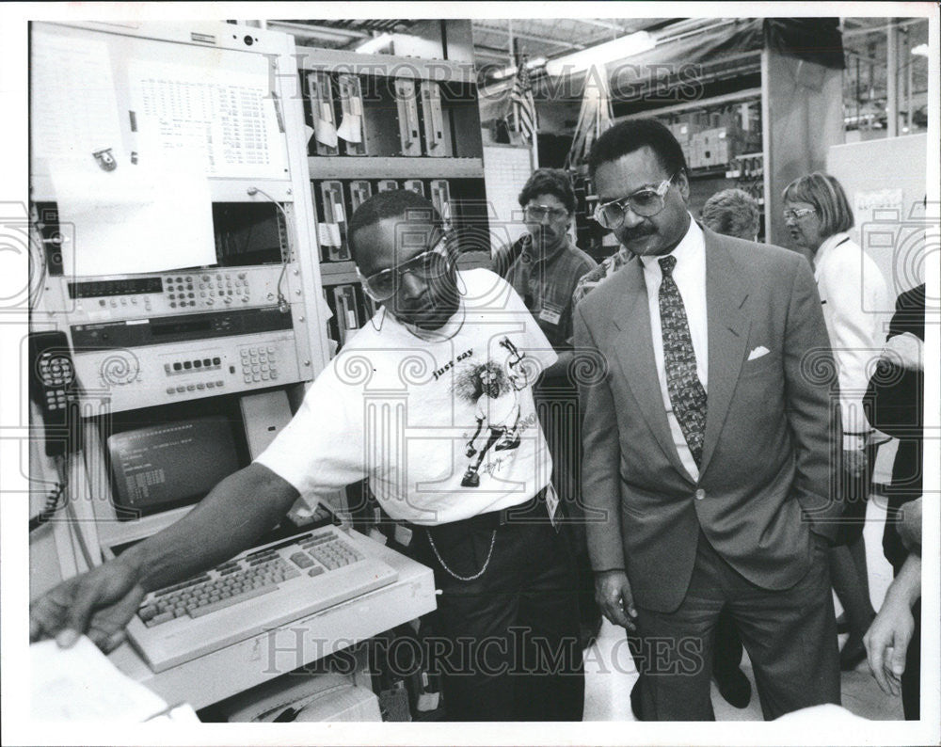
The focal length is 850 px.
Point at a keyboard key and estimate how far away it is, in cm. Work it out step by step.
Pixel: (231, 600)
Edge pixels: (189, 614), (277, 586)
Apparent size = √((277 − 189)² + (614 − 586)²) = 92 px
Physical size ≈ 15.0 cm
Distance = focal length × physical size ÷ apparent size = 850 × 15.0 ÷ 92 = 138.6 cm
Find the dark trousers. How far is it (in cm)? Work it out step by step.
Pixel: (507, 621)
Edge pixels: (479, 517), (524, 719)
Apparent size = √((524 − 479)² + (719 − 517)²) = 207 px
Physical size ≈ 37.5 cm
Distance = focal length × physical size ÷ apparent size = 850 × 37.5 ÷ 207 = 154.0 cm
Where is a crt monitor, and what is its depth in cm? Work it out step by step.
Pixel: (171, 461)
Edge pixels: (111, 485), (241, 431)
Apparent size = √((241 − 111)² + (485 − 431)²) = 141 px
Physical size ≈ 25.3 cm
Distance = focal length × physical size ÷ apparent size = 850 × 25.3 ÷ 141 = 152.5 cm
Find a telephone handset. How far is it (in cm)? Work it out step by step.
Pixel: (54, 389)
Edge pixels: (46, 331), (62, 454)
Apparent size = √((62 − 46)² + (454 − 331)²) = 124 px
Physical size ≈ 19.8 cm
Distance = focal length × physical size ÷ apparent size = 850 × 19.8 ÷ 124 = 135.7 cm
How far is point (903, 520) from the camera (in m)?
1.415
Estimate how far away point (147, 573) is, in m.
1.308
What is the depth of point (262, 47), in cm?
152.3
